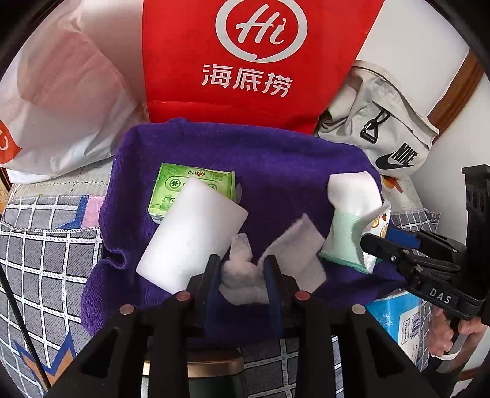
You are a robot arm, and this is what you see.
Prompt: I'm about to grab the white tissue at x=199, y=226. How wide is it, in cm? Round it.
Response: Around 4 cm

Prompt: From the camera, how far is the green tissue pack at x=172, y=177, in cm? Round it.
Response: Around 16 cm

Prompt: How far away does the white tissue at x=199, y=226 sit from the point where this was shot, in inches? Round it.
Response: Around 5 in

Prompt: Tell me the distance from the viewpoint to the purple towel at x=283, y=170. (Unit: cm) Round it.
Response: Around 23 cm

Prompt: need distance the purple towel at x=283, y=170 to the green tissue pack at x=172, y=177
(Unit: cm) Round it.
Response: Around 13 cm

